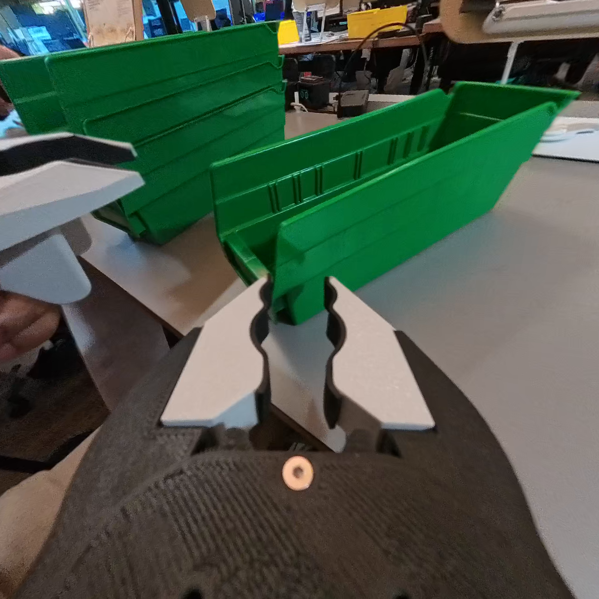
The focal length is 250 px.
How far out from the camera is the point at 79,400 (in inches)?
38.33

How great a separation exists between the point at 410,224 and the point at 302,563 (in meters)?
0.20

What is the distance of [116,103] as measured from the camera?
212mm

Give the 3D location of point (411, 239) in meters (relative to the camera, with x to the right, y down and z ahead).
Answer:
(0.095, -0.051, 0.214)

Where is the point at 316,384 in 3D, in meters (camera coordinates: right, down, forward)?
(0.012, 0.059, 0.174)

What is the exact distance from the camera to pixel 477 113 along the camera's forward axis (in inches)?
9.73

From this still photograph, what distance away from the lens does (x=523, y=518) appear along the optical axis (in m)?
0.05

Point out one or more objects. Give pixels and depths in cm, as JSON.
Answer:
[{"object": "single bin", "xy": [389, 194], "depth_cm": 15.6}]

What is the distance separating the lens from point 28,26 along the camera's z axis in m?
3.87

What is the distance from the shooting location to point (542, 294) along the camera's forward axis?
0.20 meters

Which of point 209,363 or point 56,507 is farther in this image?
point 56,507

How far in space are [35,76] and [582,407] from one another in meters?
0.50

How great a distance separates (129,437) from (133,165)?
0.881ft

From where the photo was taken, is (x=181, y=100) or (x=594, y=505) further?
(x=181, y=100)

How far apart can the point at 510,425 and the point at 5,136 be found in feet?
4.05

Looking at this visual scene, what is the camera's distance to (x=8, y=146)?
10.7 centimetres

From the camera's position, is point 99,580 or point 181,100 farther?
point 181,100

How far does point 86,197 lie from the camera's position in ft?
0.33
